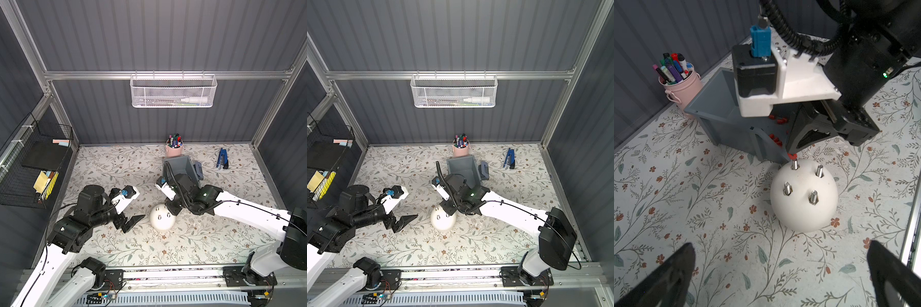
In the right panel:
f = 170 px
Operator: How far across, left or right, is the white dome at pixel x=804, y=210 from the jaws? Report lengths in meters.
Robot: With respect to the gripper tips, the lateral displacement of the white dome at pixel x=804, y=210 is 0.038 meters right.
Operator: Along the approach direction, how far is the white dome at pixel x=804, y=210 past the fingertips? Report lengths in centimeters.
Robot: Along the gripper's pointing direction, the white dome at pixel x=804, y=210 lies ahead of the fingertips by 13.0 centimeters.
